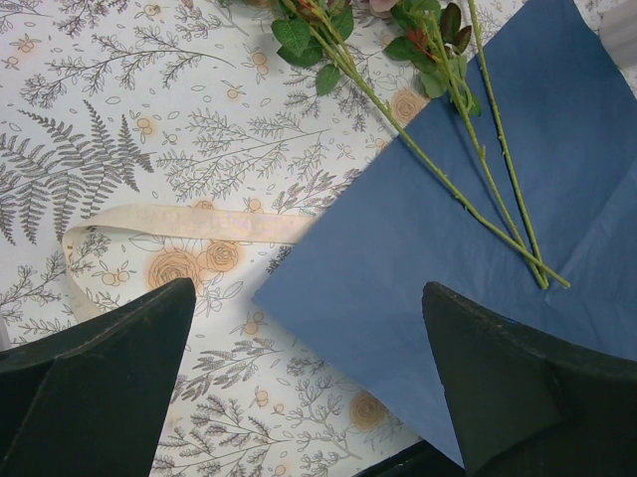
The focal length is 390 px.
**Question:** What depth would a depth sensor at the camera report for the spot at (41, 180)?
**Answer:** 283 millimetres.

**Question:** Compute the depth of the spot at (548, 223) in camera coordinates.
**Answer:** 469 millimetres.

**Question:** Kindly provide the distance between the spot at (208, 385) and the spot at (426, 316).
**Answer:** 236 millimetres.

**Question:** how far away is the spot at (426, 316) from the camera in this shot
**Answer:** 145 millimetres.

